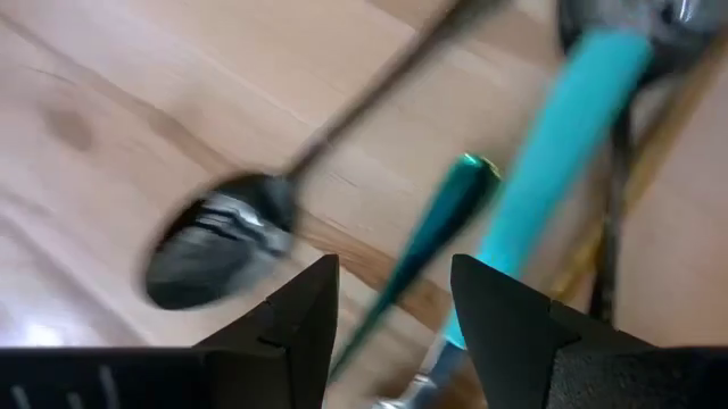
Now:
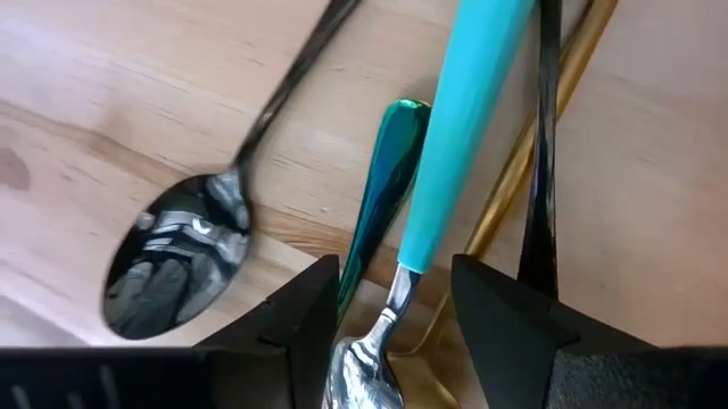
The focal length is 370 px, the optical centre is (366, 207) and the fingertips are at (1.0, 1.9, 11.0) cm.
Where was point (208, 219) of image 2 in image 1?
[257, 213]
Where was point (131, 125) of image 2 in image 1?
[201, 116]
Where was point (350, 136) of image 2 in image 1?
[405, 173]
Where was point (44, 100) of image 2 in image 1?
[126, 77]
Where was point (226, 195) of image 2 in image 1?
[277, 196]
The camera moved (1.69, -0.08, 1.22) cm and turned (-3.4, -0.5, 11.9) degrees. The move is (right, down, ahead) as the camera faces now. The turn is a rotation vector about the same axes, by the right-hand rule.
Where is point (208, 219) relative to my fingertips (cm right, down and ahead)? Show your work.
Match in image 1: (257, 213)
Lens distortion: small
Without the rotation = (257, 213) rotated by (3.4, 0.5, -11.9) degrees = (262, 213)
Shift in x = 262 − 208 = 54 px
Pixels from centre = 262 − 366 = -104 px
Depth = (focal length × move right − pixels from centre × move ahead) / shift = (370 × 1.69 − (-104) × 1.22) / 54 = (625.3 − (-126.88)) / 54 = 752.18 / 54 = 13.9 cm
Right of the camera = (x − centre x) × depth / focal length = (208 − 366) × 13.9 / 370 = -5.9 cm
Down from the camera = (y − centre y) × depth / focal length = (219 − 207) × 13.9 / 370 = 0.5 cm
From the fingertips = (right, down, depth) − fingertips = (-5.9, 0.5, 13.9) − (1.0, 1.9, 11.0) = (-6.9, -1.4, 2.9) cm
If I closed now, would that point be between the fingertips? no
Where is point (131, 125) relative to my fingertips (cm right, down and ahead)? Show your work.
Match in image 1: (201, 116)
Lens distortion: small
Without the rotation = (201, 116) rotated by (3.4, 0.5, -11.9) degrees = (185, 129)
Shift in x = 185 − 131 = 54 px
Pixels from centre = 185 − 366 = -181 px
Depth = (focal length × move right − pixels from centre × move ahead) / shift = (370 × 1.69 − (-181) × 1.22) / 54 = (625.3 − (-220.82)) / 54 = 846.12 / 54 = 15.7 cm
Right of the camera = (x − centre x) × depth / focal length = (131 − 366) × 15.7 / 370 = -10.0 cm
Down from the camera = (y − centre y) × depth / focal length = (125 − 207) × 15.7 / 370 = -3.5 cm
From the fingertips = (right, down, depth) − fingertips = (-10.0, -3.5, 15.7) − (1.0, 1.9, 11.0) = (-11.0, -5.4, 4.7) cm
If I closed now, would that point be between the fingertips? no
